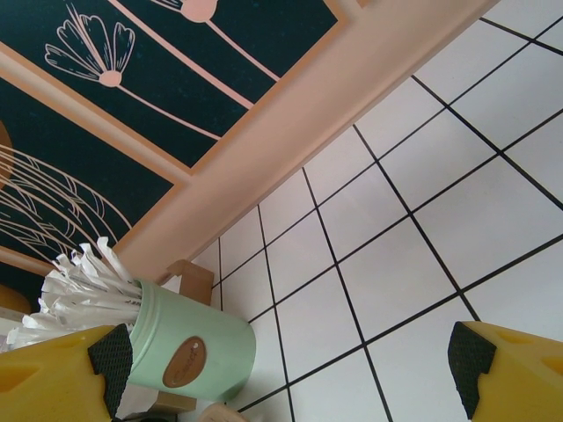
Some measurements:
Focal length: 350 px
Input: What's the distance to the spot at pixel <288, 379> from the camera position?
A: 37.0cm
B: 10.9cm
C: 5.9cm
D: 20.1cm
Output: A
Input: What's the distance from my viewpoint to the spot at pixel <216, 174>?
A: 12.4cm
B: 125.5cm
C: 26.8cm
D: 58.0cm
Output: D
Input: Find the distance between the spot at pixel <505, 358> and the spot at pixel <33, 307>.
A: 62.8cm
B: 128.8cm
C: 184.4cm
D: 89.9cm
Output: D
Input: Work out how far the spot at pixel <505, 358> is from the camera's viewpoint.
A: 4.0cm
B: 7.1cm
Output: B
Input: Which has the lower depth value, the spot at pixel <27, 20> or the spot at pixel <33, 307>?
A: the spot at pixel <33, 307>
B: the spot at pixel <27, 20>
Output: B
Input: In terms of distance to the camera, which is greater: the spot at pixel <276, 201> or the spot at pixel <163, 35>?
A: the spot at pixel <276, 201>
B: the spot at pixel <163, 35>
Output: A
